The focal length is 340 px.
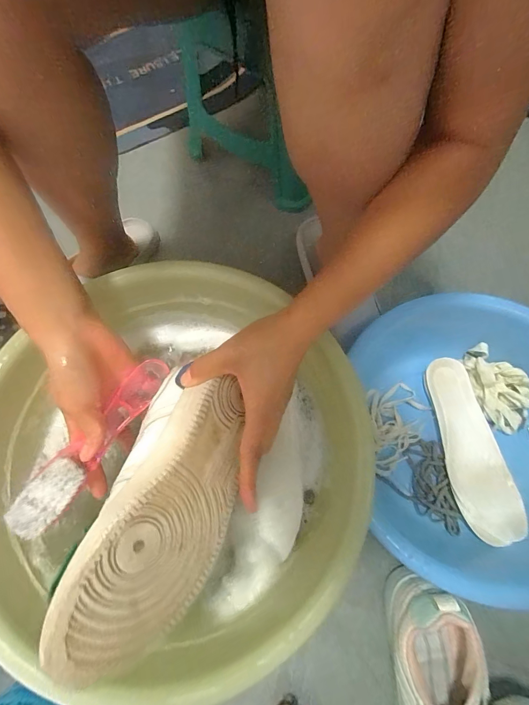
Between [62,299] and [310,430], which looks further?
[310,430]

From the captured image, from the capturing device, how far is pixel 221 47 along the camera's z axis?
502 millimetres

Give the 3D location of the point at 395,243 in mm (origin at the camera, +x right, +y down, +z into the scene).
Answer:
(111, -92, 289)

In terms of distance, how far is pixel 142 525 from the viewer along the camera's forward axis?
235 mm

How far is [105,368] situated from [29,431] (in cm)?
17.5

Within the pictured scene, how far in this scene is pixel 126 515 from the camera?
229mm

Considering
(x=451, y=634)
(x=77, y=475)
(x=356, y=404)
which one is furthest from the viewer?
(x=451, y=634)

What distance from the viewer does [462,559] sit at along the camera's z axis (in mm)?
383

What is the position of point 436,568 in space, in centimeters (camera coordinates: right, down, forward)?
(17.6, 22.1, 35.4)

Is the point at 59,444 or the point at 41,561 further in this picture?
the point at 59,444

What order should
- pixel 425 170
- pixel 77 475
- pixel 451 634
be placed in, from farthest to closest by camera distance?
pixel 451 634, pixel 77 475, pixel 425 170

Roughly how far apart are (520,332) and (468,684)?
1.281 ft

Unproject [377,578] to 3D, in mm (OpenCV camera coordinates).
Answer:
(142, 284, 435)

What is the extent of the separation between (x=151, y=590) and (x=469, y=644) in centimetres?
33.9

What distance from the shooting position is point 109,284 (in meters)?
0.39

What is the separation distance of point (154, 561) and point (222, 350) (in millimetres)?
160

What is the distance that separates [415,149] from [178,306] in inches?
11.93

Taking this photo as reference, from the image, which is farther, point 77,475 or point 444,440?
point 444,440

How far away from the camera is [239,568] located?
362 mm

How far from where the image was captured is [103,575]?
0.715ft

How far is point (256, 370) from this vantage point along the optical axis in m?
0.29

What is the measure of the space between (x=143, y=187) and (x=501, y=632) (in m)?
0.89

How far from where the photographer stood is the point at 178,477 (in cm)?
25.9
